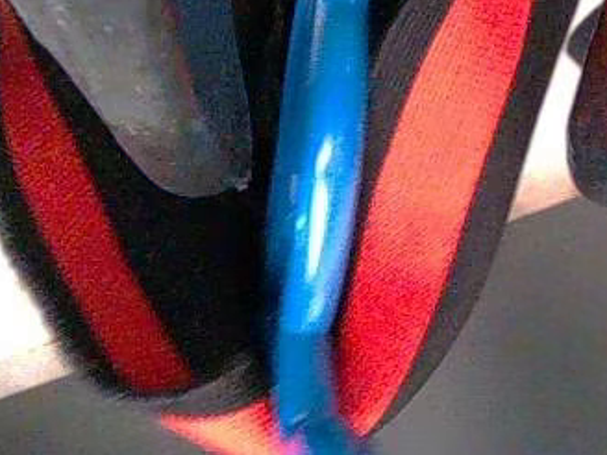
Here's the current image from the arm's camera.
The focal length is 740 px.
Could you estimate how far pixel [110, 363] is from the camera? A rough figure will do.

9 cm

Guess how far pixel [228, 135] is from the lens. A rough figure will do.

9 cm

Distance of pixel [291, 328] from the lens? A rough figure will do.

10 cm

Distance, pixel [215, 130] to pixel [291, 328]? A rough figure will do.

3 cm

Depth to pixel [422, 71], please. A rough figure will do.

9 cm

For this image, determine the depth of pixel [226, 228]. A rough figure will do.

11 cm

